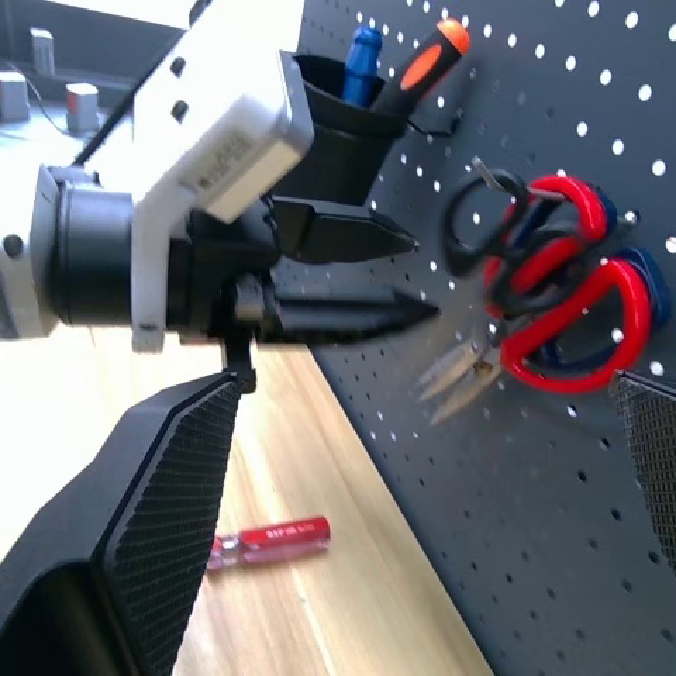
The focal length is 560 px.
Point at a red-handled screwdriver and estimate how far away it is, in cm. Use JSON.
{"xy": [438, 52], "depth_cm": 29.1}
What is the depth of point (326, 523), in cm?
38.3
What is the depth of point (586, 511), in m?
0.264
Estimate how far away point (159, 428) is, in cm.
7.5
